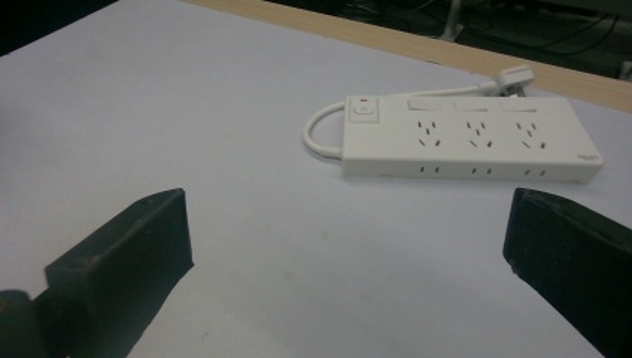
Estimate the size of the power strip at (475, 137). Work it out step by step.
True size ≈ 20.9 cm
Endpoints: (345, 133), (591, 141)
Size in the image = √((591 − 345)² + (141 − 133)²) = 246 px
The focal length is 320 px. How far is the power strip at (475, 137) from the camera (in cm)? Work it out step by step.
Depth = focal length × true size ÷ size in the image = 320 × 20.9 ÷ 246 = 27.2 cm
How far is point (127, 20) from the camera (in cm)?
52.7
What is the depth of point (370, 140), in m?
0.290
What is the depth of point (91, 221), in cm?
28.4
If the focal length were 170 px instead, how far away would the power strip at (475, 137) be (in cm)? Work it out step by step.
Depth = focal length × true size ÷ size in the image = 170 × 20.9 ÷ 246 = 14.4 cm
